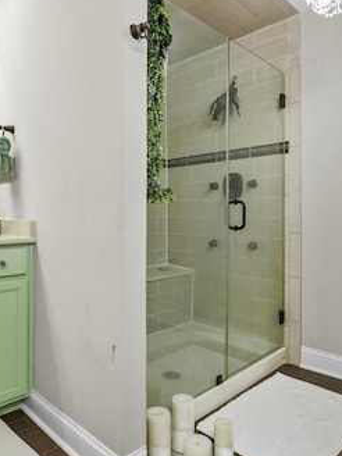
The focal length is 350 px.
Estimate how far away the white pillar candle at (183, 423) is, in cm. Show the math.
Edges: (182, 393), (182, 453)
Physical span ≈ 27.1 cm
Span in pixels = 453 − 393 = 60 px
Depth = focal length × physical span / span in pixels = 350 × 27.1 / 60 = 158.1 cm
